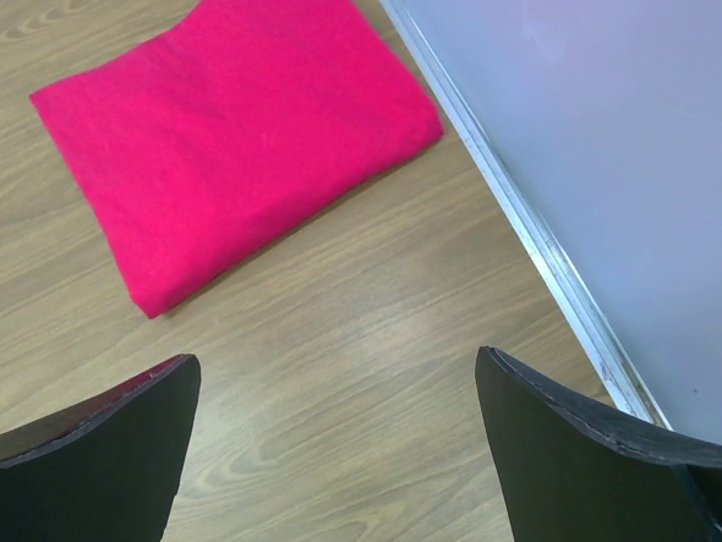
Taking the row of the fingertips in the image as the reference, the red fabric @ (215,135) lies above it.
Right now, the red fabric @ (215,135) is 28.9 cm from the gripper tips.
